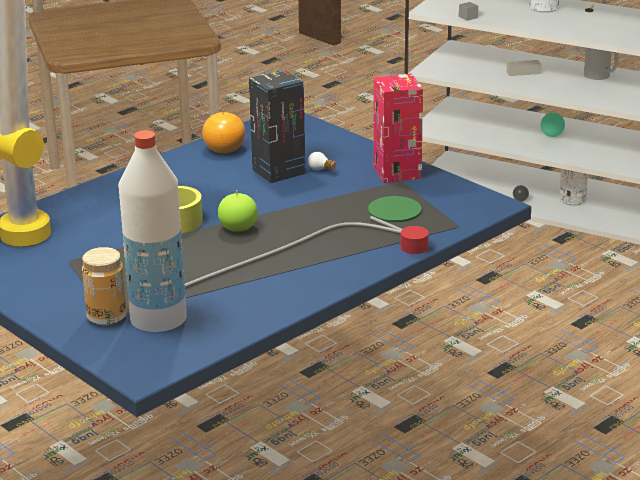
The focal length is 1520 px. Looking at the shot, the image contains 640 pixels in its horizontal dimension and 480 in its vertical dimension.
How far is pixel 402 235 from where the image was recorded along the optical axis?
8.326 feet

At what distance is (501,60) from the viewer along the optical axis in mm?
3998

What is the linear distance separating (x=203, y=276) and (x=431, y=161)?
1.886m

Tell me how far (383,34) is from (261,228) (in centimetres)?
264.1

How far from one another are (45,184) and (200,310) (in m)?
1.890

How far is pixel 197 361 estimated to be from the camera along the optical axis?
225.7 centimetres

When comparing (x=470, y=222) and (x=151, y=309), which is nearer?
(x=151, y=309)

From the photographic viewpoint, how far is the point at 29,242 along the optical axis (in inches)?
101.43

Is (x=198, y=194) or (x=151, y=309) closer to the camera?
(x=151, y=309)

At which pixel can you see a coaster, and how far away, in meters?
(394, 209), 2.674 meters

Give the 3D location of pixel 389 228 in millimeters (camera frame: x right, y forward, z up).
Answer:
(119, 2605, 20)

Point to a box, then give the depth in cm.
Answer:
[277,125], 274.0 cm

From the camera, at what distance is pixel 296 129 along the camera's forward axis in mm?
2766

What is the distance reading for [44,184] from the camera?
13.686 ft

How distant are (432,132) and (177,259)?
5.928 ft

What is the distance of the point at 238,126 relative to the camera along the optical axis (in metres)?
2.871

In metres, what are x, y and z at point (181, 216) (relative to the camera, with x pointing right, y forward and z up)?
(-0.237, 2.601, 0.040)

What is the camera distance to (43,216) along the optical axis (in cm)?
260.5
